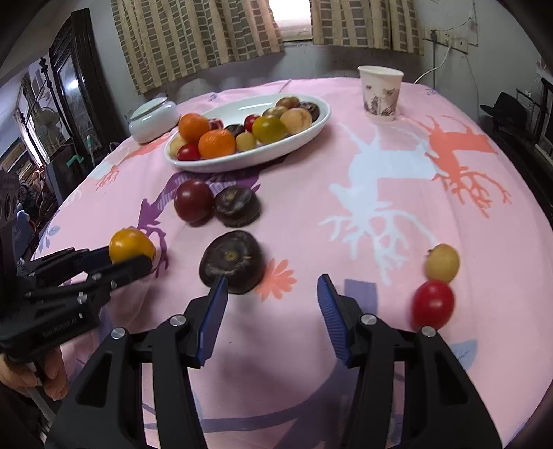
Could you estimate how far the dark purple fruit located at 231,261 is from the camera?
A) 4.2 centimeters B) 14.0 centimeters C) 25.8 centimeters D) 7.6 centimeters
B)
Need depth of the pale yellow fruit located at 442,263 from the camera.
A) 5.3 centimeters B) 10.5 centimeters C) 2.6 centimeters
B)
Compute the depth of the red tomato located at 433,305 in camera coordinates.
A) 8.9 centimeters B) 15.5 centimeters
A)
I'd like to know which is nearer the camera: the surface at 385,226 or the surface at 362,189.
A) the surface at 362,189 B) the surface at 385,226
B)
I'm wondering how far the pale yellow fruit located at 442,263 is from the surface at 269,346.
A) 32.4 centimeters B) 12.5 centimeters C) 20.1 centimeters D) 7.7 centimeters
B)
